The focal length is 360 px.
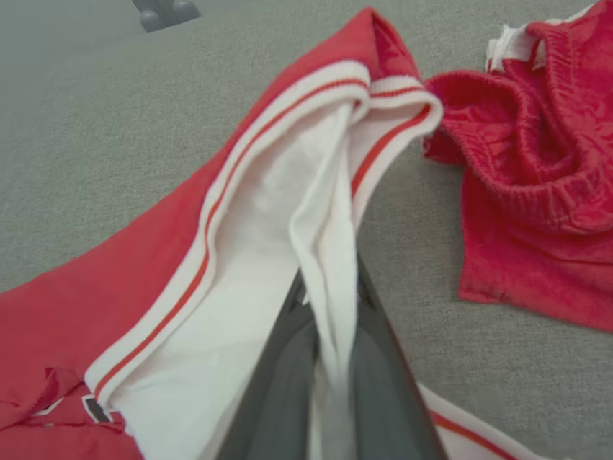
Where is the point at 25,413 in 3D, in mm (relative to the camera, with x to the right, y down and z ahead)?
(-146, 95, 182)

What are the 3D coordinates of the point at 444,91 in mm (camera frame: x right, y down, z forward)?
(72, -72, 180)

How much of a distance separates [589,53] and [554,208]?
0.332ft

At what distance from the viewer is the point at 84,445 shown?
17.1cm

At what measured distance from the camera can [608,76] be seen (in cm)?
15.5

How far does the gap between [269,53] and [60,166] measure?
0.185 metres

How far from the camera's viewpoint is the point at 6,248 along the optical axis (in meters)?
0.255

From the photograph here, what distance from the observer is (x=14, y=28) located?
2.124 ft

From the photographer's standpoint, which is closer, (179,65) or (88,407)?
(88,407)

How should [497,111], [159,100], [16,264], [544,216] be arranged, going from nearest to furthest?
[544,216] < [497,111] < [16,264] < [159,100]

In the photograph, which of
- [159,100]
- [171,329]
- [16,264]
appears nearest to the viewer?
[171,329]

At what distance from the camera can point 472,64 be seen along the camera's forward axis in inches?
8.51

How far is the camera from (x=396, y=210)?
18.6cm

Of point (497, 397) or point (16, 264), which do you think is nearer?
point (497, 397)

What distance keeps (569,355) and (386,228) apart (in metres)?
0.095

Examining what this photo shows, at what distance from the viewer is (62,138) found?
29.4 cm

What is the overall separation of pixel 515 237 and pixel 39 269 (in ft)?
0.921

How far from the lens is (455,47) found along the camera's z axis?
0.742 ft

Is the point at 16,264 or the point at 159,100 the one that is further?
the point at 159,100

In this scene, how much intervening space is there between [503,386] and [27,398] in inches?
9.11

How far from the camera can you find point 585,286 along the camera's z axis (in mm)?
139

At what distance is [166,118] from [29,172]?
12.6 centimetres

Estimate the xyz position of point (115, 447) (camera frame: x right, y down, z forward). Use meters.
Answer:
(-0.091, 0.103, 0.168)
